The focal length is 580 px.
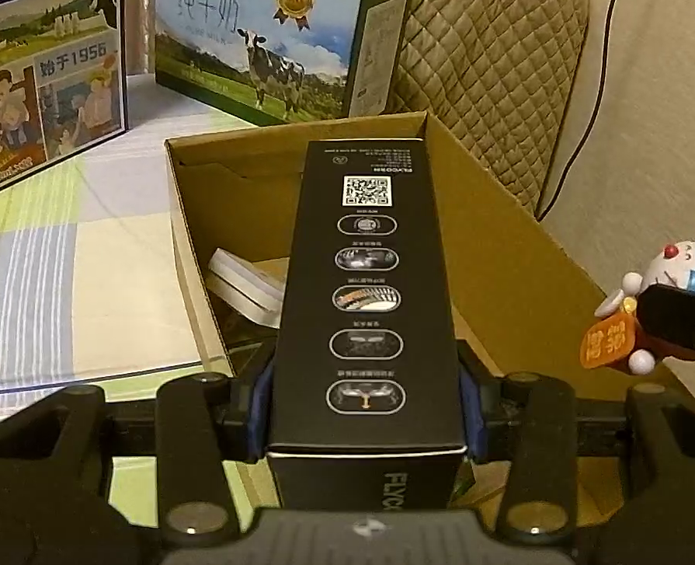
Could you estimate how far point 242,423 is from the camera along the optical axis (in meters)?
0.10

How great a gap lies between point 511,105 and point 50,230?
2.283 feet

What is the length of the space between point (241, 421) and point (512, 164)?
91.1 centimetres

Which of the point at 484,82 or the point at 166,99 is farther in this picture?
the point at 484,82

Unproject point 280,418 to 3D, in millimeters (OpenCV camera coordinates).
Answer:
(-14, 29, 121)

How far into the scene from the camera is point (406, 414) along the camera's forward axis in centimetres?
12.1

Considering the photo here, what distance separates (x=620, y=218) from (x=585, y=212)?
0.08 metres

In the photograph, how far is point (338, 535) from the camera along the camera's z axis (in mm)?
62

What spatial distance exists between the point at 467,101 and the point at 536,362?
21.63 inches

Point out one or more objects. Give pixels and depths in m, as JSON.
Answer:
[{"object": "open cardboard box", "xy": [507, 248], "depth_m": 0.397}, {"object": "quilted beige cover", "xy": [500, 29], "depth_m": 0.772}, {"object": "long black FLYCO product box", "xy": [367, 279], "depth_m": 0.151}, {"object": "tall dark-blue milk carton", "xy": [12, 29], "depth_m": 0.413}, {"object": "pale-blue milk carton", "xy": [267, 29], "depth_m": 0.553}]

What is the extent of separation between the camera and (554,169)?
0.98 meters

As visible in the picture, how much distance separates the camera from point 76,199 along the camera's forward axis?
51.1 centimetres

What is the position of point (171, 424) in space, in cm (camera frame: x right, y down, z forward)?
(-2.8, 2.3, 8.8)

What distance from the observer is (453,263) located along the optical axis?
0.47 meters

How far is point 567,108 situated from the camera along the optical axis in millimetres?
920

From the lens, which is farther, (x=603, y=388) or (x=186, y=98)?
(x=186, y=98)

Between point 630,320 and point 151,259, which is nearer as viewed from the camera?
point 630,320

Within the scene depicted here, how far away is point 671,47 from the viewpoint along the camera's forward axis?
694mm
